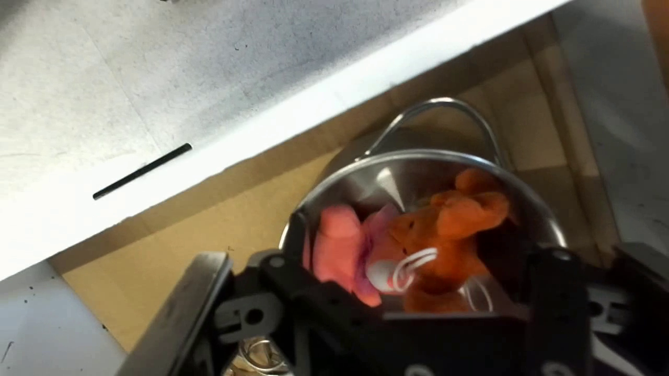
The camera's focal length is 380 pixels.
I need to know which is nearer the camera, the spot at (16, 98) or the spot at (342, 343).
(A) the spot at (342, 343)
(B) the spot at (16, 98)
(A)

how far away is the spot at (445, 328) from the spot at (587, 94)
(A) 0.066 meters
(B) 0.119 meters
(B)

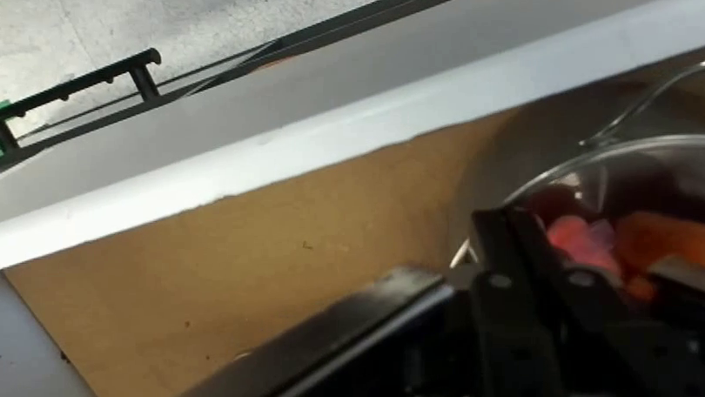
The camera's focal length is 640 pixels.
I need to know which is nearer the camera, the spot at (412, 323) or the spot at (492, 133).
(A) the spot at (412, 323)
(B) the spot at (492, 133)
(A)

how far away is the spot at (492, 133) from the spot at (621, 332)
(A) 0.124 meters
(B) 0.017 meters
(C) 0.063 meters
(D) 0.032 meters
(A)

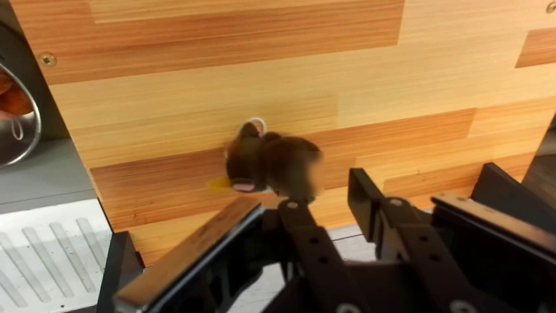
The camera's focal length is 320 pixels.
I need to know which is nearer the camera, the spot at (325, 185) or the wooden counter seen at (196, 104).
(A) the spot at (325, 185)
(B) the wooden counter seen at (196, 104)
(B)

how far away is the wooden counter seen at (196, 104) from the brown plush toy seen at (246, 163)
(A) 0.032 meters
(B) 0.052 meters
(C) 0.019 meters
(B)

